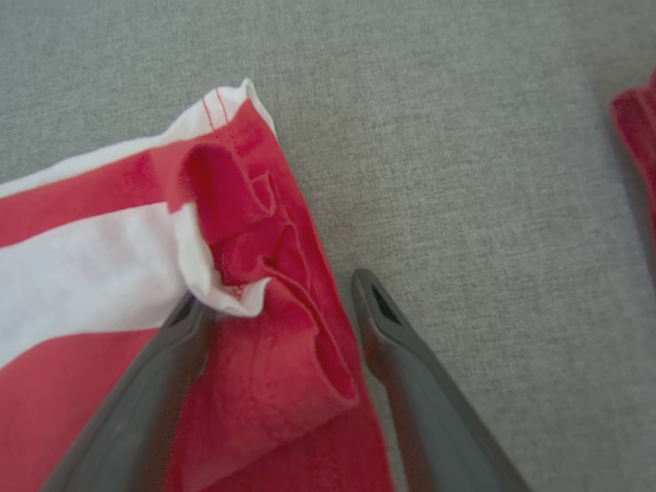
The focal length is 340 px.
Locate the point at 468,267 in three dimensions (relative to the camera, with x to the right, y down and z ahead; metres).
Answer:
(0.042, 0.006, 0.103)

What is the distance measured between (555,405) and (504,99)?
0.311 ft

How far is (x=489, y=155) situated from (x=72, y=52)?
0.561 feet

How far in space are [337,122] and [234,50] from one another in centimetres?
5.2

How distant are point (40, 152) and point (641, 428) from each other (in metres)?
0.222

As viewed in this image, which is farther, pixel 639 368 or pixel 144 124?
pixel 144 124

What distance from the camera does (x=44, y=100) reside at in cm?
13.0

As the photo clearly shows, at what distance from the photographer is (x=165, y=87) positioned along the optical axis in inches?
4.97

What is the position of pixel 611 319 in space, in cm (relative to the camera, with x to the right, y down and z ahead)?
(8.0, 2.1, 9.9)

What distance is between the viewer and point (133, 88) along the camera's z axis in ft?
0.418

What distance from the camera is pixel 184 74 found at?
0.127m

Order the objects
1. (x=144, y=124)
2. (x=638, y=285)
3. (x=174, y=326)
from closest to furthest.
1. (x=174, y=326)
2. (x=638, y=285)
3. (x=144, y=124)

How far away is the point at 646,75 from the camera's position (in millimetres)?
117

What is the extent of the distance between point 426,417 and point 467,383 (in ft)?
0.126

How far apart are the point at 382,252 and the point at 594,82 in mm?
89

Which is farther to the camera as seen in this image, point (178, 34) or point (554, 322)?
point (178, 34)

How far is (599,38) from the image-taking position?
0.121 m

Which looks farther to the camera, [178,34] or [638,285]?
[178,34]

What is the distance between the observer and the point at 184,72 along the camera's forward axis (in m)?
0.127

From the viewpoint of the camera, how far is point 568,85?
11.7 cm

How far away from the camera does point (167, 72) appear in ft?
0.421

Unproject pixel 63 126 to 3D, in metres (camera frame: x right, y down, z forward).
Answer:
(-0.105, -0.048, 0.126)

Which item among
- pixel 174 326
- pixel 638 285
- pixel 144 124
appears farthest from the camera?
pixel 144 124
